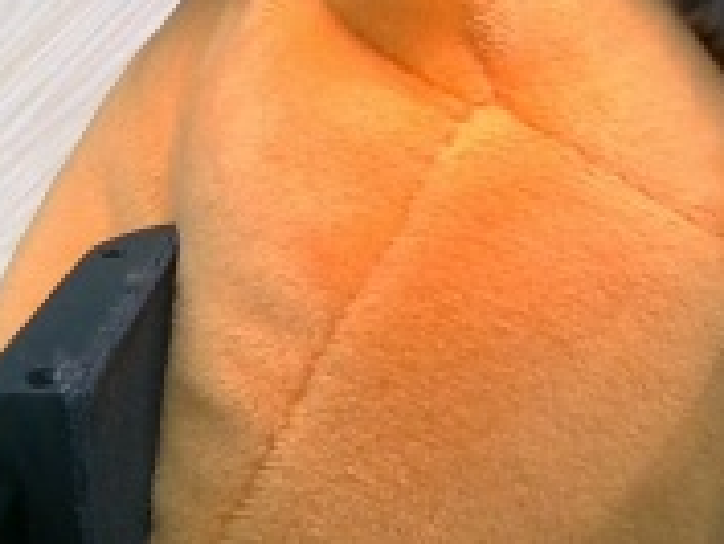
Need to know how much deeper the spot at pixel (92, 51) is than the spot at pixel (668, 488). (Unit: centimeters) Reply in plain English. Just about 25.4 cm.
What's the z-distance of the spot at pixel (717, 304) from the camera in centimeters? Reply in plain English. About 8.2 cm.
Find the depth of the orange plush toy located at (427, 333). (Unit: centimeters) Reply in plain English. Estimated at 7.7 cm.
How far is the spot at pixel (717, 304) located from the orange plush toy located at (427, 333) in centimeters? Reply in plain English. My estimate is 2.8 cm.
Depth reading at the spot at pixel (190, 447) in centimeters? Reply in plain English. It's about 8.1 cm away.
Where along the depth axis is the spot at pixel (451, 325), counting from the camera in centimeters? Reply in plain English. 7.7 cm or so.
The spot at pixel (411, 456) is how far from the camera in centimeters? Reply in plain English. Looks like 7.7 cm.
